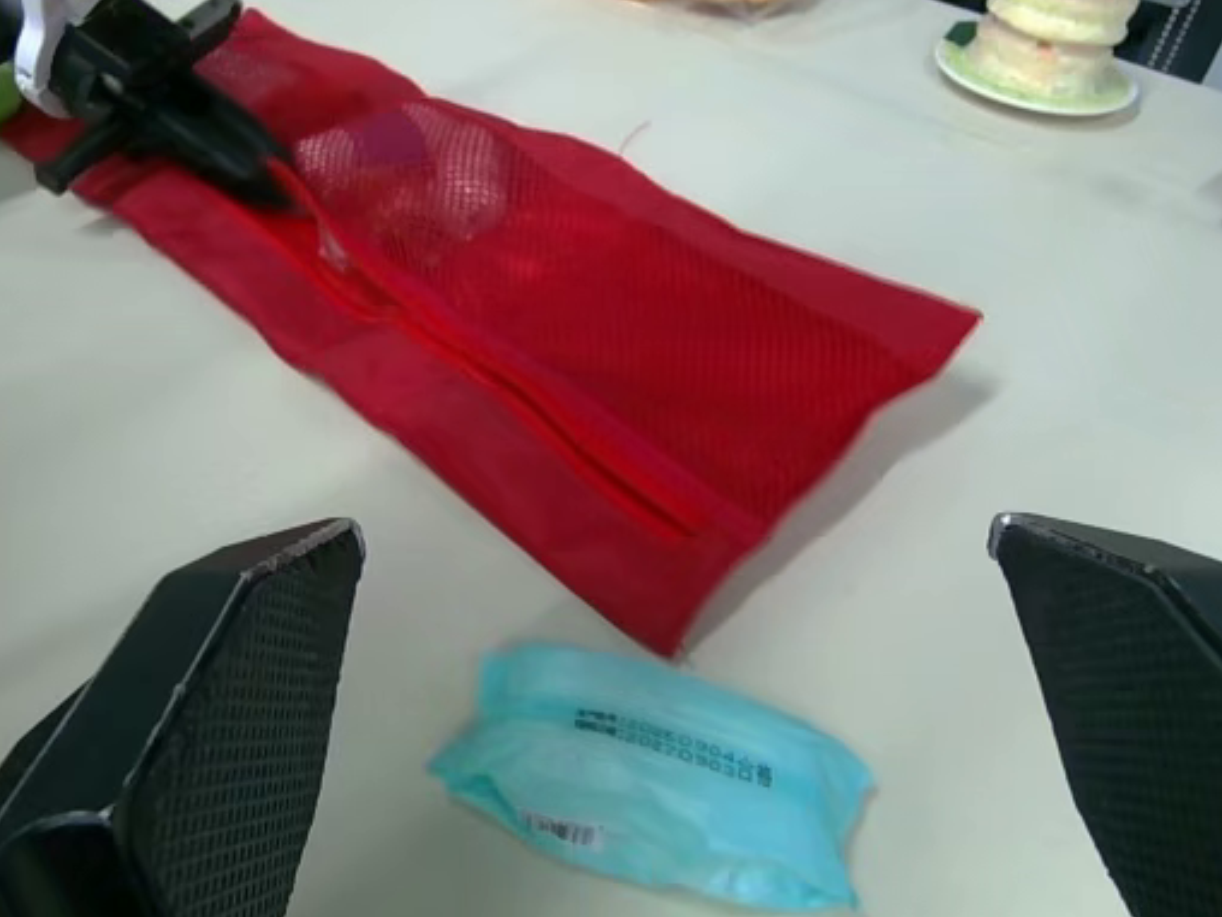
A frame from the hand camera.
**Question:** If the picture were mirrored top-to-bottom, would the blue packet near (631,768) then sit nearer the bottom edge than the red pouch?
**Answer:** no

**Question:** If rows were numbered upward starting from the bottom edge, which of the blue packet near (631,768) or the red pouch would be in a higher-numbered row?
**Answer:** the red pouch

